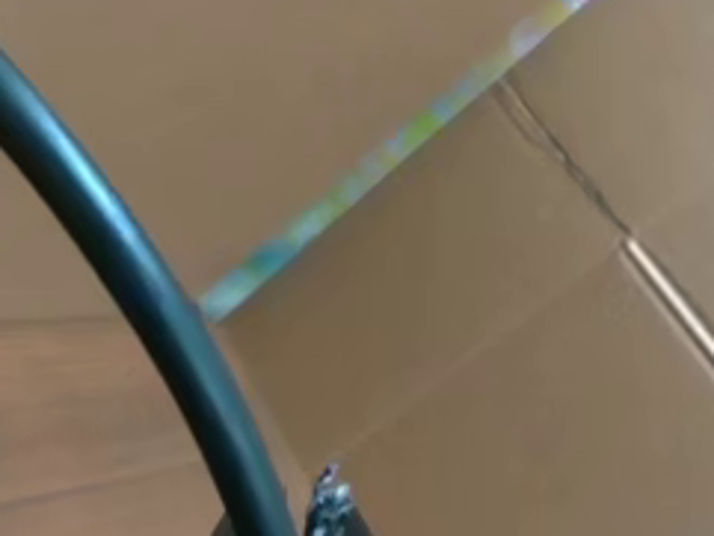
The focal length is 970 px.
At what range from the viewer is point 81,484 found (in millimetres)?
829

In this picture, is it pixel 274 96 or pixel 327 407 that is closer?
pixel 274 96

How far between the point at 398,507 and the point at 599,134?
0.44 meters

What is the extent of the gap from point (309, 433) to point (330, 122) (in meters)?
0.38

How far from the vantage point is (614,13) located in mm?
955

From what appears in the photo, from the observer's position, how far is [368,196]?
1.08 metres

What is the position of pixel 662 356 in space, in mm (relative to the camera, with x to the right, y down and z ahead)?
(284, 82, 925)

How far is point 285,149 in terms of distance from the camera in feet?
3.00

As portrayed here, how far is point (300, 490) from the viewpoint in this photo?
3.525ft

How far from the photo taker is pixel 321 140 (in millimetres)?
937

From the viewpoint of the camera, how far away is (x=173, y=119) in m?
0.76

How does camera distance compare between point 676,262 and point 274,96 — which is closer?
point 274,96

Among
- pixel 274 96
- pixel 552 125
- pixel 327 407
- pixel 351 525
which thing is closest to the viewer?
pixel 351 525

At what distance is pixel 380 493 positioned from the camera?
105.9 centimetres

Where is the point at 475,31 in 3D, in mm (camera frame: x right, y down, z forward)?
(114, -231, 931)

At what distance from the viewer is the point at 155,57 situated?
68.5 cm

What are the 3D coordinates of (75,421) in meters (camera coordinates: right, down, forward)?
(-0.255, 0.138, 0.869)

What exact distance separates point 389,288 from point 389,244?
4.9cm

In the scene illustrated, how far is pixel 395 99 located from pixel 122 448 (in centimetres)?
42.5

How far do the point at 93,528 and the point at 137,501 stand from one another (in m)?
0.07

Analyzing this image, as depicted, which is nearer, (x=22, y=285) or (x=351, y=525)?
(x=351, y=525)

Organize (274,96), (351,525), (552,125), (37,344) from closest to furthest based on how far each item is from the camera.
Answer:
(351,525), (274,96), (37,344), (552,125)

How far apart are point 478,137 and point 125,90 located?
0.44 m
